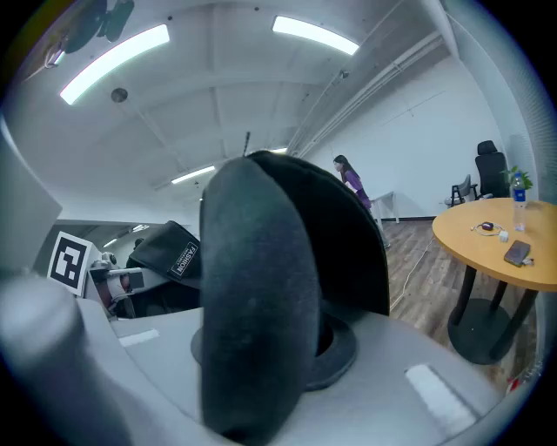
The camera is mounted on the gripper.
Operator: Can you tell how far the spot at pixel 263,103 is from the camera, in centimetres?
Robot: 253.9 centimetres
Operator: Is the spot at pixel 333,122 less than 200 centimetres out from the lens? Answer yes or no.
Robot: no
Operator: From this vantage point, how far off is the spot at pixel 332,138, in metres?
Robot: 3.426 metres
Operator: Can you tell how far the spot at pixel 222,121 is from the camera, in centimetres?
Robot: 265.0 centimetres
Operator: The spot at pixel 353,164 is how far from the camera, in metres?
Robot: 3.125 metres
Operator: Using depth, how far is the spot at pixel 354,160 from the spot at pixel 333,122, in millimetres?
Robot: 1140 millimetres
